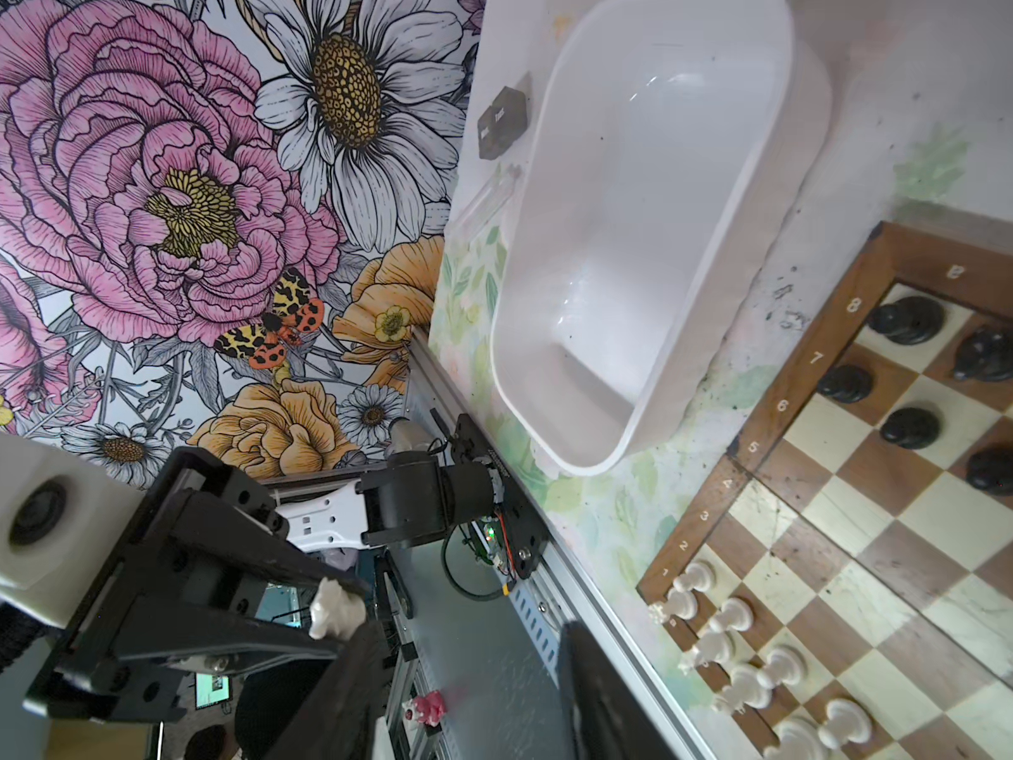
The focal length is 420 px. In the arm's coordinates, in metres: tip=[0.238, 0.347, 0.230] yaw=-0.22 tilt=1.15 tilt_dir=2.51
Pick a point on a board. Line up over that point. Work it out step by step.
Board: at (917, 581)
Where the gripper would land: (876, 506)
Error right in the image ~ 0.014 m
Error up in the image ~ -0.026 m
Image right, in the arm's axes = (cos(yaw), sin(yaw)) = (cos(-0.22), sin(-0.22)) = (0.976, -0.218)
Image up, in the arm's axes = (-sin(yaw), cos(yaw)) = (0.218, 0.976)
Move = error right * image right + error up * image up = 0.014 * (0.976, -0.218) + (-0.026) * (0.218, 0.976) = (0.008, -0.028) m
Target = tip + move = (0.238, 0.347) + (0.008, -0.028) = (0.246, 0.319) m
Distance to move = sqrt(0.008**2 + (-0.028)**2) = 0.029 m
Lined up before the move (within 0.02 m)? 0.029 >= 0.02, so no
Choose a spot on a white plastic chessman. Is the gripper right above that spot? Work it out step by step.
White plastic chessman: at (849, 726)
Where the gripper would land: (876, 506)
Error right in the image ~ -0.001 m
Error up in the image ~ -0.096 m
Image right, in the arm's axes = (cos(yaw), sin(yaw)) = (cos(-0.22), sin(-0.22)) = (0.976, -0.218)
Image up, in the arm's axes = (-sin(yaw), cos(yaw)) = (0.218, 0.976)
Move = error right * image right + error up * image up = -0.001 * (0.976, -0.218) + (-0.096) * (0.218, 0.976) = (-0.022, -0.093) m
Target = tip + move = (0.238, 0.347) + (-0.022, -0.093) = (0.216, 0.254) m
Distance to move = sqrt((-0.022)**2 + (-0.093)**2) = 0.096 m
Lined up (within 0.02 m)? 0.096 >= 0.02, so no
